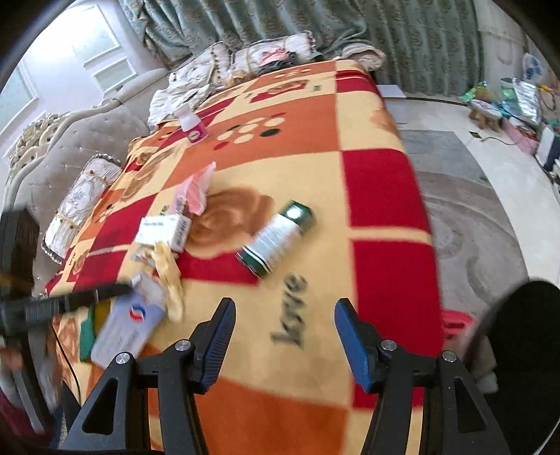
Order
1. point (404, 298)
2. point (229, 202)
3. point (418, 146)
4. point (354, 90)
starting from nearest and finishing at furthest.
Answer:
point (404, 298)
point (229, 202)
point (354, 90)
point (418, 146)

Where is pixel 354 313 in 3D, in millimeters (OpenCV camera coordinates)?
(38, 33, 104)

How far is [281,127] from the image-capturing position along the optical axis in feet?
1.083

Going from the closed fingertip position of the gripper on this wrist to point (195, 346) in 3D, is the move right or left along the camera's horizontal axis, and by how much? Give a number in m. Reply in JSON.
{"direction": "left", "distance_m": 0.037}

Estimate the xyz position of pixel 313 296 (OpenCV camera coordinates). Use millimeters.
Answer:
(24, 36, 160)

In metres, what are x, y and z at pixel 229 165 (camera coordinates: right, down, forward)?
(-0.081, -0.130, 0.312)

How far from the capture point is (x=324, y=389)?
12.0 cm

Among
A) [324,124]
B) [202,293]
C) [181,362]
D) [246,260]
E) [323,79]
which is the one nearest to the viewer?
[181,362]

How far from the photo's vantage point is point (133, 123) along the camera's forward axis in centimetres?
112.2

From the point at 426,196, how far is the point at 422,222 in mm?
732

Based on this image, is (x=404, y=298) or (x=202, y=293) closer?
(x=404, y=298)

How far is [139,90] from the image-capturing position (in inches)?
45.20

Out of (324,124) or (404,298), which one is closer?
(404,298)

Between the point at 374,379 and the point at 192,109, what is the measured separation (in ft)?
5.558

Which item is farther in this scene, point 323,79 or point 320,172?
point 323,79

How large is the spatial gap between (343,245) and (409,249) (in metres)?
0.056

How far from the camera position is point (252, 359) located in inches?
5.81

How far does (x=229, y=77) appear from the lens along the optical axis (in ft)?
3.583

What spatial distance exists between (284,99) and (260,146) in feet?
0.749

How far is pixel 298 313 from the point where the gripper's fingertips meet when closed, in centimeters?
3.2

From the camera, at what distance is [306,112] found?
34.3 centimetres

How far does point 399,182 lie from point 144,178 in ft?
1.809

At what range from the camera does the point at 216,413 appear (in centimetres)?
12.8

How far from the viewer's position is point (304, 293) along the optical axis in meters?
0.164

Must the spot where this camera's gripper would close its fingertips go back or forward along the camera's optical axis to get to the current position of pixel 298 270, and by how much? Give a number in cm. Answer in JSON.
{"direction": "forward", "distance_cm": 4.7}

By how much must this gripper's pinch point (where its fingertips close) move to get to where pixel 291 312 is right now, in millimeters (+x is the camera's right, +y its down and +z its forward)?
(6, 11, 30)

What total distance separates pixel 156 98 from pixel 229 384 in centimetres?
202.7
